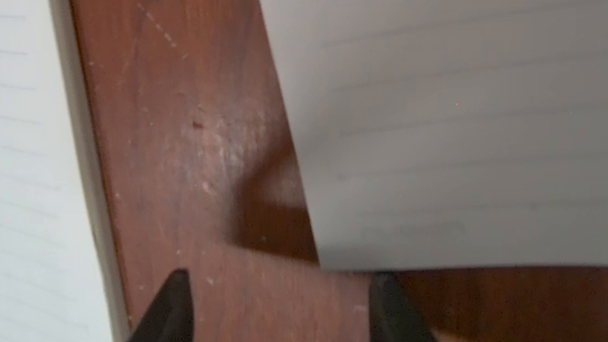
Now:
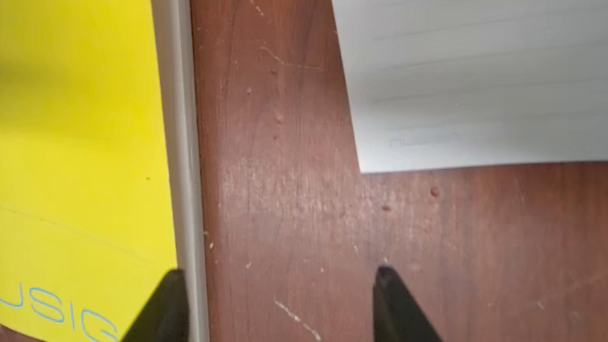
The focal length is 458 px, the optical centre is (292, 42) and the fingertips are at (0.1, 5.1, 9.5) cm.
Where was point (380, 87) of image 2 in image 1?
[343, 159]
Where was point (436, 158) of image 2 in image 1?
[429, 256]
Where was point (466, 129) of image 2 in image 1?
[467, 217]
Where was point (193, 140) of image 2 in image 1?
[99, 211]
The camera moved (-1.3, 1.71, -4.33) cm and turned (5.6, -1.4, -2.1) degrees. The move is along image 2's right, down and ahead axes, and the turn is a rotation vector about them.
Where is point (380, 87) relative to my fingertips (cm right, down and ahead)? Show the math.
In image 1: (343, 159)
Lens distortion: small
Corrected for the turn = (343, 159) rotated by (-5.6, 1.4, 2.1) degrees = (351, 211)
Shift in y = 211 - 87 = 124 px
Pixels from centre = 211 - 42 = 169 px
Depth = (focal length · move down - pixels from centre · move ahead) / shift = (458 · 1.71 - 169 · (-4.33)) / 124 = (783.18 - (-731.77)) / 124 = 1514.95 / 124 = 12.2 cm
Right of the camera = (x - centre x) · depth / focal length = (380 - 292) · 12.2 / 458 = 2.3 cm
Down from the camera = (y - centre y) · depth / focal length = (87 - 42) · 12.2 / 458 = 1.2 cm
From the fingertips = (right, down, depth) - fingertips = (2.3, 1.2, 12.2) - (0.1, 5.1, 9.5) = (2.2, -3.9, 2.7) cm
Would the fingertips close on that exact spot? no
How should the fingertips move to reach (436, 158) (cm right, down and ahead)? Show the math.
In image 1: (429, 256)
Lens distortion: small
Corrected for the turn = (429, 256) rotated by (-5.6, 1.4, 2.1) degrees = (440, 321)
Shift in y = 321 - 158 = 163 px
Pixels from centre = 321 - 42 = 279 px
Depth = (focal length · move down - pixels from centre · move ahead) / shift = (458 · 1.71 - 279 · (-4.33)) / 163 = (783.18 - (-1208.07)) / 163 = 1991.25 / 163 = 12.2 cm
Right of the camera ≈ 3.8 cm
Down from the camera ≈ 2.9 cm
From the fingertips = (right, down, depth) - fingertips = (3.8, 2.9, 12.2) - (0.1, 5.1, 9.5) = (3.7, -2.2, 2.7) cm
Would the fingertips close on that exact spot? no
